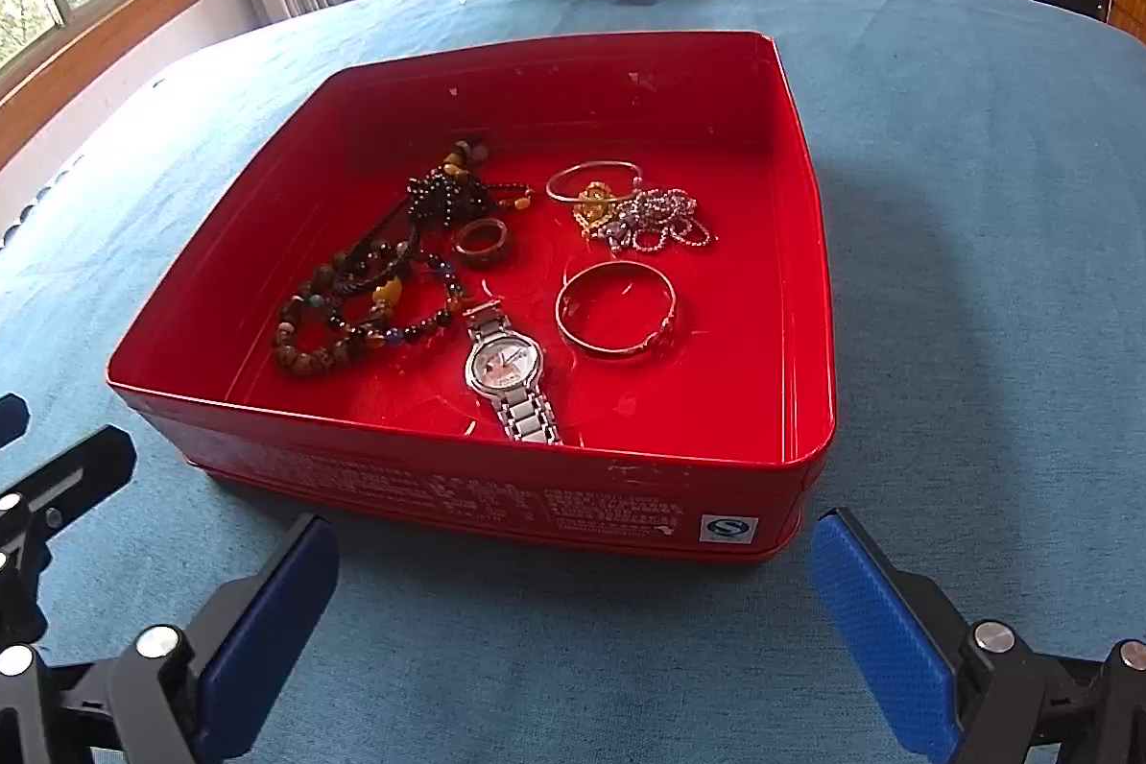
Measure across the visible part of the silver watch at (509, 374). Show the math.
Actual size ≈ 3.0 cm
Edges: (467, 382), (542, 368)
Size in the image = sqrt((542 - 467)^2 + (382 - 368)^2) = 76 px
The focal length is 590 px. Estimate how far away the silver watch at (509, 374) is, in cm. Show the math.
Depth = focal length * actual size / size in the image = 590 * 3.0 / 76 = 23.3 cm
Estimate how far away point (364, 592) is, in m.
0.183
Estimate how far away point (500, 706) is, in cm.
15.5
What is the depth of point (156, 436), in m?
0.238
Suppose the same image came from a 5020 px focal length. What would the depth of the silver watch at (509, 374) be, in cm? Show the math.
Depth = focal length * actual size / size in the image = 5020 * 3.0 / 76 = 198.2 cm
